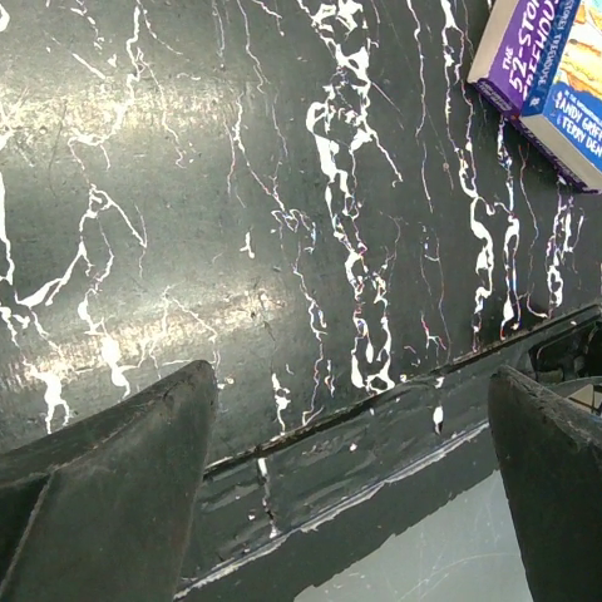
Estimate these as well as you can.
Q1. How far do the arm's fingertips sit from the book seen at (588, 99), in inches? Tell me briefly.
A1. About 16.4 inches.

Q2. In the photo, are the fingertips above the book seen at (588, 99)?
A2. No.

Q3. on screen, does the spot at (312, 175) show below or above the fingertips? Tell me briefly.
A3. In the shot, the spot at (312, 175) is above the fingertips.

